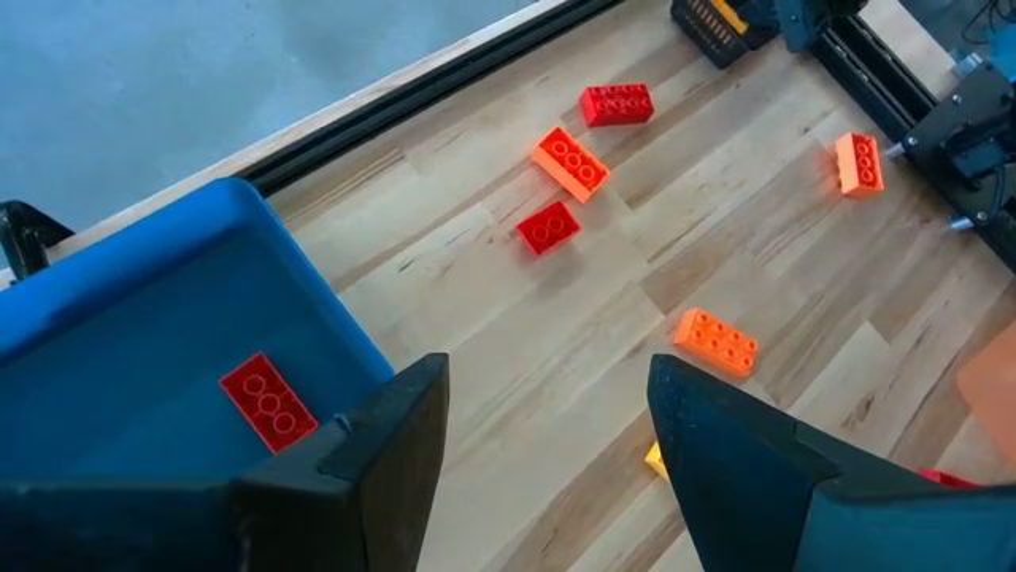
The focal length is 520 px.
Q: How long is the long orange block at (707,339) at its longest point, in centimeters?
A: Best guess, 7.1 centimeters.
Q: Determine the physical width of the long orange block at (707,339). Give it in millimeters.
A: Something like 37 millimeters.
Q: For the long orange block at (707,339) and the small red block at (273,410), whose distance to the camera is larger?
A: The farther one is the long orange block.
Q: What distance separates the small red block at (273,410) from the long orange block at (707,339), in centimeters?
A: It's about 33.6 centimeters.
